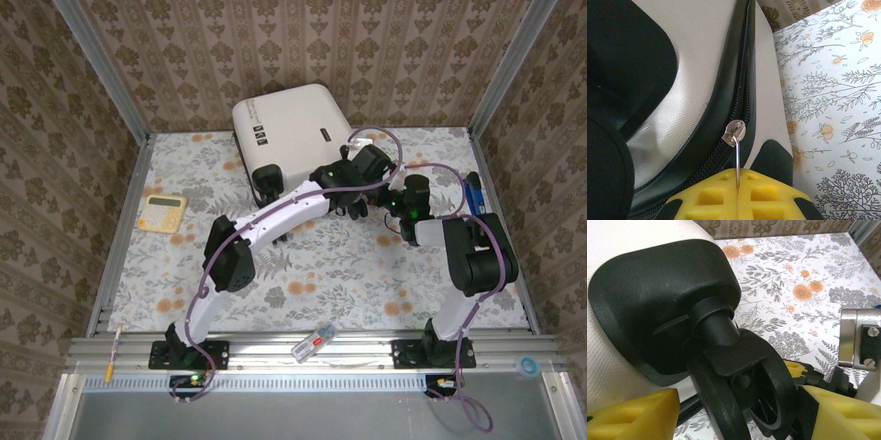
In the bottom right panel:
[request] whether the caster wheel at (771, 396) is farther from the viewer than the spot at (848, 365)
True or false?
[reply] false
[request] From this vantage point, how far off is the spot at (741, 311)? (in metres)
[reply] It's about 0.341 m away.
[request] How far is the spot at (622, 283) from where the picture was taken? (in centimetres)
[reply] It's roughly 7.4 cm from the lens.
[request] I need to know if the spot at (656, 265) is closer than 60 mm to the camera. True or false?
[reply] false
